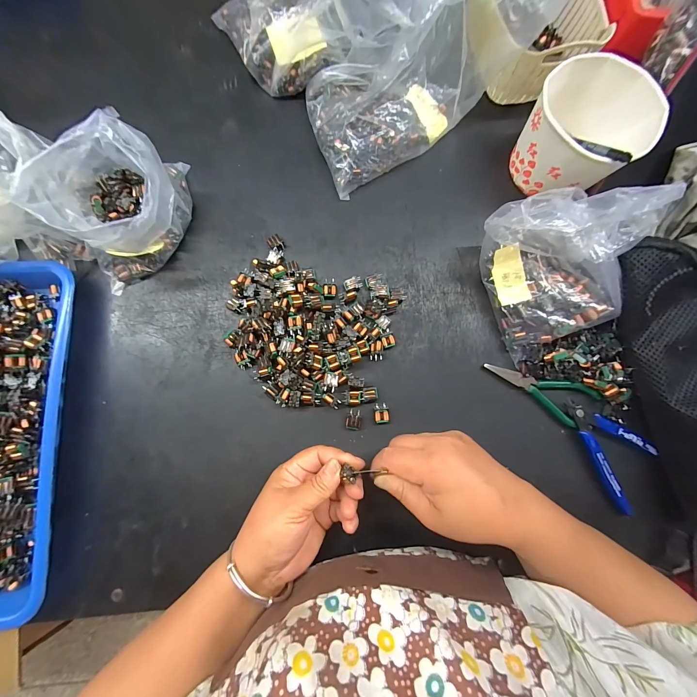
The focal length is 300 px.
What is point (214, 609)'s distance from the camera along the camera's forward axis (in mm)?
231

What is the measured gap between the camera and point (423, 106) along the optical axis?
35.2 cm

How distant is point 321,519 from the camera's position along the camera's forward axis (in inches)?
10.83

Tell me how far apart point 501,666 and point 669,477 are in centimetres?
27.0

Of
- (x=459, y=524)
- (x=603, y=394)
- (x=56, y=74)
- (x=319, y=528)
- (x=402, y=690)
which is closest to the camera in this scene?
(x=402, y=690)

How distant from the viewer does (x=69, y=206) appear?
0.292 meters

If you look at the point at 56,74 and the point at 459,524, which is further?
the point at 56,74

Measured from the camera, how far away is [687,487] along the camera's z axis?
0.964ft

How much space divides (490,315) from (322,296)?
0.191 m

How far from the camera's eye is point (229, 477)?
1.021ft

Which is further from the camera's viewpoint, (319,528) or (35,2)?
(35,2)

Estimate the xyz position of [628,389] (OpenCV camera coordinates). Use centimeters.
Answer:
(29.4, 4.3, 31.7)

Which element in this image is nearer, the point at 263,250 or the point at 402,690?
the point at 402,690

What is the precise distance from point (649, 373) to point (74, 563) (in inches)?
23.05

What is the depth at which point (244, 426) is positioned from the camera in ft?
1.043

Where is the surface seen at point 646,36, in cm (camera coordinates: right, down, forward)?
(32.1, -33.7, 32.6)

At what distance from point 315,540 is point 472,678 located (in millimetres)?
140

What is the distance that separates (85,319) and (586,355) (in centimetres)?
53.6

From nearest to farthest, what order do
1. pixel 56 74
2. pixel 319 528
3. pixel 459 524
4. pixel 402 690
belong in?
pixel 402 690 < pixel 459 524 < pixel 319 528 < pixel 56 74

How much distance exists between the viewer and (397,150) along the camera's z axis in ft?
1.159

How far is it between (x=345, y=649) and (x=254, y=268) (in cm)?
32.6

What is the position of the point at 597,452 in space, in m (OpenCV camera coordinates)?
(0.254, 0.107, 0.309)

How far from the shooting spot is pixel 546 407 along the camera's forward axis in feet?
1.064
